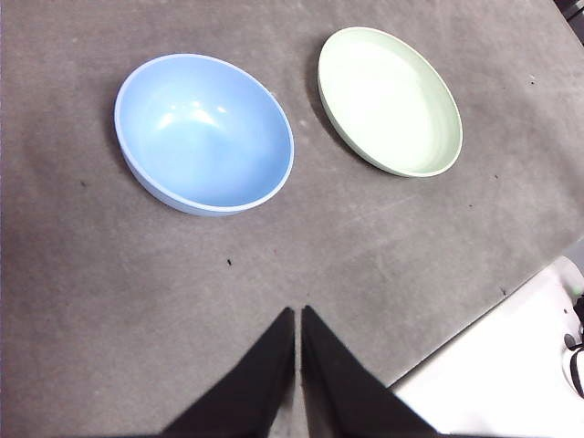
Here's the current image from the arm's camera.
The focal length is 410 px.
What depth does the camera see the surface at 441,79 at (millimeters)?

The depth is 533 millimeters.

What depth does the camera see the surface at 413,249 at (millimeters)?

The depth is 437 millimeters.

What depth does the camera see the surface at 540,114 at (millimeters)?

The depth is 675 millimeters.

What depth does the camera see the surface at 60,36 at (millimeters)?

The depth is 348 millimeters.

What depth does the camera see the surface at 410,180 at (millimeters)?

The depth is 477 millimeters.

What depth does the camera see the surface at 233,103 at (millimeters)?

The depth is 364 millimeters.

